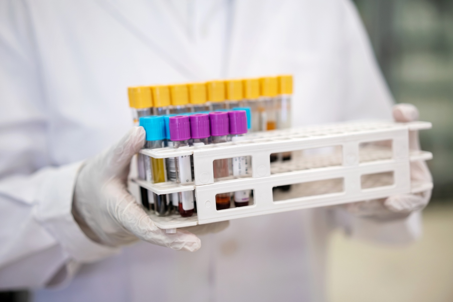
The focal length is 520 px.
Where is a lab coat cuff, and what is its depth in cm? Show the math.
Position in the image: (64, 219)
Endpoints: (49, 175), (86, 262)
Size in the image = sqrt((86 - 49)^2 + (262 - 175)^2) = 95 px
Real size: about 8.8 cm
Distance from the camera = focal length * real size / size in the image = 520 * 8.8 / 95 = 48.2 cm
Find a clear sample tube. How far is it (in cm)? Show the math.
Position in the image: (182, 162)
Endpoints: (179, 115), (187, 216)
Size in the image = sqrt((187 - 179)^2 + (216 - 115)^2) = 101 px
Real size: about 7.7 cm
Distance from the camera = focal length * real size / size in the image = 520 * 7.7 / 101 = 39.6 cm
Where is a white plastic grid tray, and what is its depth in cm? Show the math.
Position in the image: (297, 169)
Endpoints: (134, 181), (428, 153)
Size in the image = sqrt((428 - 134)^2 + (181 - 153)^2) = 295 px
Real size: about 23.7 cm
Distance from the camera = focal length * real size / size in the image = 520 * 23.7 / 295 = 41.8 cm
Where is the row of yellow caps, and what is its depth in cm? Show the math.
Position in the image: (209, 91)
Endpoints: (129, 97), (292, 84)
Size in the image = sqrt((292 - 129)^2 + (97 - 84)^2) = 164 px
Real size: about 14.0 cm
Distance from the camera = focal length * real size / size in the image = 520 * 14.0 / 164 = 44.4 cm
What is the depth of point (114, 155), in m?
0.426
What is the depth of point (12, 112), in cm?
50.9
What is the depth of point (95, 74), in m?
0.537
